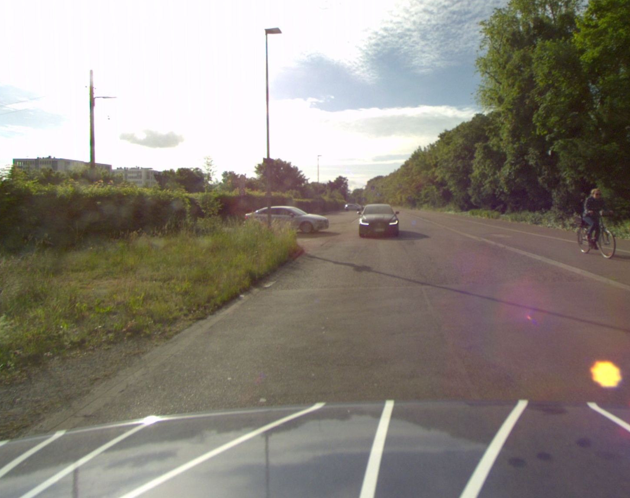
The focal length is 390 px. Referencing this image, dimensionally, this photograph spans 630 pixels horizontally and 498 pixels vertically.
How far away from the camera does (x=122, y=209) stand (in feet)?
52.6

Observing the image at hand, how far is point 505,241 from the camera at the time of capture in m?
11.0

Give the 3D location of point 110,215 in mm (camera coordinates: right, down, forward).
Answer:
(-6760, -1245, 15141)

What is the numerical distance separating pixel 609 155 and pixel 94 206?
1830cm

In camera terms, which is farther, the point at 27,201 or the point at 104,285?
the point at 27,201

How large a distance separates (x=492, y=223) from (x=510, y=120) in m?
6.96

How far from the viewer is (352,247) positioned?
15.3 meters

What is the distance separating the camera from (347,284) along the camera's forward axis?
835cm

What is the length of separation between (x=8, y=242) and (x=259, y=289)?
7.23m

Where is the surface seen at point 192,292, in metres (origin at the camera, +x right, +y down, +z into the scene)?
(-2.08, 0.75, 7.82)

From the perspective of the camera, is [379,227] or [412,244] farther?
[379,227]

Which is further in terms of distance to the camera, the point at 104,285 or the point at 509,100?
the point at 509,100

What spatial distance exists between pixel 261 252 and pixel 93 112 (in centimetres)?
1523

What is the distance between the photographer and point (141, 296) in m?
7.42

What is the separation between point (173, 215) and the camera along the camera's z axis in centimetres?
1898

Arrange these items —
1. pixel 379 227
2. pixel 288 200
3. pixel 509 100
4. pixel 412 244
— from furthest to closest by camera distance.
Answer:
pixel 288 200 → pixel 509 100 → pixel 379 227 → pixel 412 244

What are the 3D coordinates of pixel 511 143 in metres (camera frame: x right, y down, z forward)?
(11.92, -6.29, 21.51)

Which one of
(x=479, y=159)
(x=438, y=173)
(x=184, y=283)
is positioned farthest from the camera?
(x=438, y=173)

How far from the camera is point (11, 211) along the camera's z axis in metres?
11.7

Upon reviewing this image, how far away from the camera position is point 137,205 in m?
16.9

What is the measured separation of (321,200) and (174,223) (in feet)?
126

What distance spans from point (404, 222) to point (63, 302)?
1737 cm

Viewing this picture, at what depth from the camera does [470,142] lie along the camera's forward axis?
126 feet
